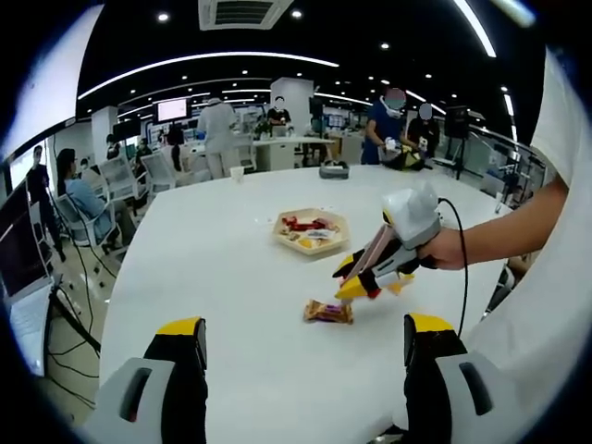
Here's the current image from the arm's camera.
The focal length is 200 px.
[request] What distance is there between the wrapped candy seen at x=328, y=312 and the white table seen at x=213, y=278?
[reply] The distance is about 25 cm.
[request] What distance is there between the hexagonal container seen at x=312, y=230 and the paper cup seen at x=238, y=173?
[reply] Estimated: 58 cm.
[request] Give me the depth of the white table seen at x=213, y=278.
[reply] 38 cm from the camera.
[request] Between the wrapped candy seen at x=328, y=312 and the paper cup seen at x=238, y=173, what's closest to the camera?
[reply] The wrapped candy is closer.
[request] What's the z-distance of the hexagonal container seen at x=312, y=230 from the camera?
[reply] About 53 cm from the camera.
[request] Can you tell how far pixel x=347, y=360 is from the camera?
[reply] Roughly 24 cm.
